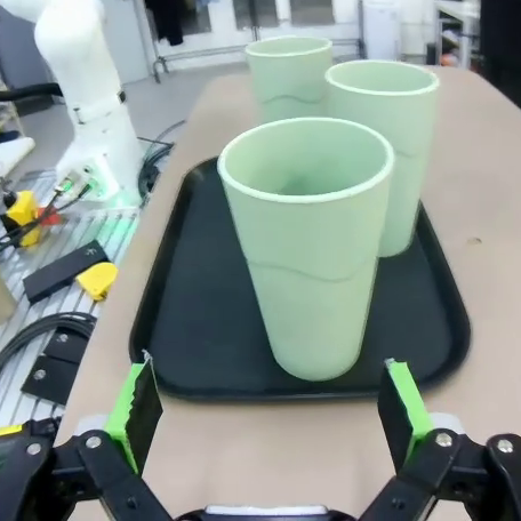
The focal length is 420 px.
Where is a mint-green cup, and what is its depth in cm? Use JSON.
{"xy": [306, 178], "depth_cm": 25.0}
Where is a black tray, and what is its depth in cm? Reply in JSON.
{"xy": [199, 326], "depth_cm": 32.7}
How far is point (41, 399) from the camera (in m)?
0.45
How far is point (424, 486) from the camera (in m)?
0.07
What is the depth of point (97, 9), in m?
0.57
